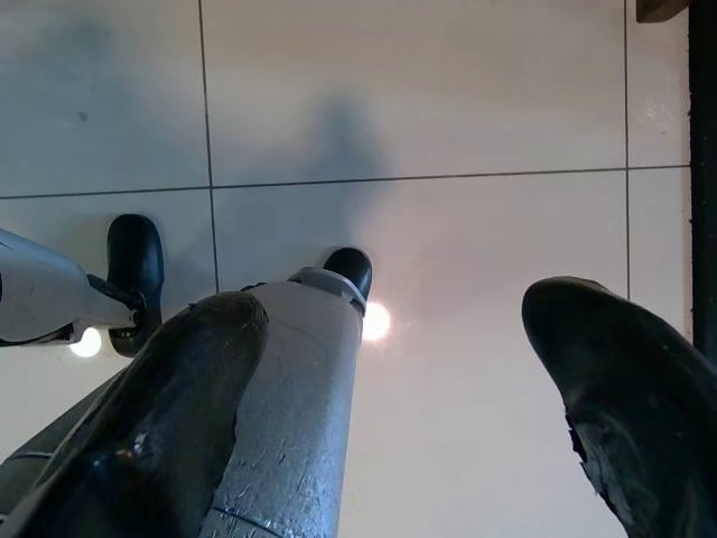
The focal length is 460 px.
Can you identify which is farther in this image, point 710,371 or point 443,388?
point 443,388

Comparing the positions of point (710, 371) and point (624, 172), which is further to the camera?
point (624, 172)

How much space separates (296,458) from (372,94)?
56.0 cm

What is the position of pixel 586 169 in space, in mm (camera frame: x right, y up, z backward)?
(308, 125, -607)

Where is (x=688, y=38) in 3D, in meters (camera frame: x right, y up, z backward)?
(0.442, 0.300, -0.605)

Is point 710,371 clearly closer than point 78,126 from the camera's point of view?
Yes

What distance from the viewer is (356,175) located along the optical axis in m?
0.600

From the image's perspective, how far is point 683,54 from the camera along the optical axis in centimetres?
60.3

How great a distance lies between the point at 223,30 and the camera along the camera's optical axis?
1.965 ft

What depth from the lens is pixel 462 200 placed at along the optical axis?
0.611 m

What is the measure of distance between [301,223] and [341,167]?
0.302 feet

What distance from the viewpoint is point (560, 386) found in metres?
0.089

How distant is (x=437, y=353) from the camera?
0.627 metres

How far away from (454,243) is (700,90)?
0.390 m

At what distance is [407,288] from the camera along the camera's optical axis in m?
0.620

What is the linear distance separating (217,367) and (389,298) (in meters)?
0.551

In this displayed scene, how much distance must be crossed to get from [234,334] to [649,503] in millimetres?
71

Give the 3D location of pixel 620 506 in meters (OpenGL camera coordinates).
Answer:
(0.042, -0.039, -0.072)

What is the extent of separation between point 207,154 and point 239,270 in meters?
0.161

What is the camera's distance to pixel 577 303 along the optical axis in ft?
0.269

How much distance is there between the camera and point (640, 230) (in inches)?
24.18
